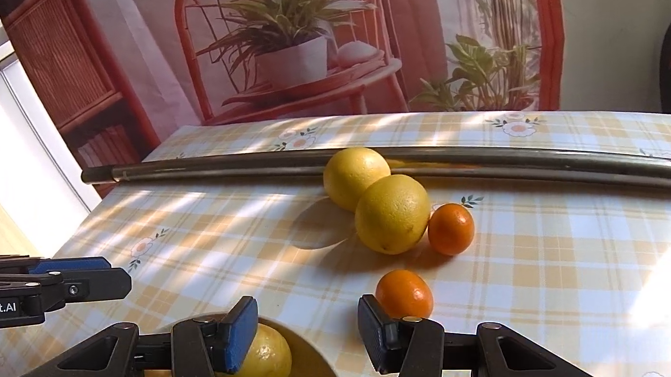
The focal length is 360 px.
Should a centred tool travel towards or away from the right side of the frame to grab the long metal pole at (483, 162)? towards
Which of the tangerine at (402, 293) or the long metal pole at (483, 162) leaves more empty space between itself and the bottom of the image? the long metal pole
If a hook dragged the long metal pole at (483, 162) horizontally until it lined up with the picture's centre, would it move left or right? left
